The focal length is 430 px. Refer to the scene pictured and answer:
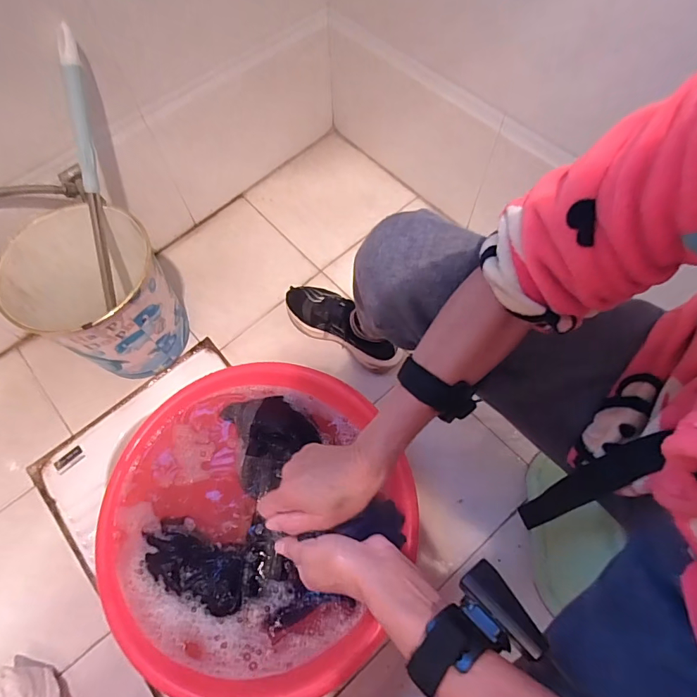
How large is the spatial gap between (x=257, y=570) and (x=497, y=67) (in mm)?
868

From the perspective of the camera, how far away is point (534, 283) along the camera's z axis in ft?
1.044

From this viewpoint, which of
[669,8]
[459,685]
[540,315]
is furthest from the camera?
[669,8]

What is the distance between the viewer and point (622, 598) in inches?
15.43

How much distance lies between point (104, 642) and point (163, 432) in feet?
1.173

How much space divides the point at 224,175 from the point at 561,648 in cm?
106.4

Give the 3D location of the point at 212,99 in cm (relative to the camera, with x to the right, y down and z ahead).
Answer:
(-27.8, -50.5, 88.3)

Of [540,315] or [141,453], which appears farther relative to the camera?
[141,453]

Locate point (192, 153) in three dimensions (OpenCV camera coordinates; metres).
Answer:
(-0.338, -0.420, 0.933)

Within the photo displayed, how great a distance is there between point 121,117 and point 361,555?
0.823 meters

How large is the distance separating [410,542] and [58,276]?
2.508ft

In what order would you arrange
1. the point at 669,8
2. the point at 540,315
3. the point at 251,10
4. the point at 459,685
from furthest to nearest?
the point at 251,10
the point at 669,8
the point at 540,315
the point at 459,685

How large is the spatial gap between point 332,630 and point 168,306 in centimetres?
60.4

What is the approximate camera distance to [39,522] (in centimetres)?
75.7

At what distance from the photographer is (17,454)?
81.4cm

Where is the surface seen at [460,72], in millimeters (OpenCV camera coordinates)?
(192, -476, 770)

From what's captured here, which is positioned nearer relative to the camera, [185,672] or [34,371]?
[185,672]

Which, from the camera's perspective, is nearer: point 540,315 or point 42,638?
point 540,315

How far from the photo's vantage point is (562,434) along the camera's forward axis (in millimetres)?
455

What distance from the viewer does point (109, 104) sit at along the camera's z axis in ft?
2.397

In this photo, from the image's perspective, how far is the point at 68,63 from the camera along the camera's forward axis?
2.040ft

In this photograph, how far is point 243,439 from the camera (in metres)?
0.688

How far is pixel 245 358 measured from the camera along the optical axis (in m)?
0.890
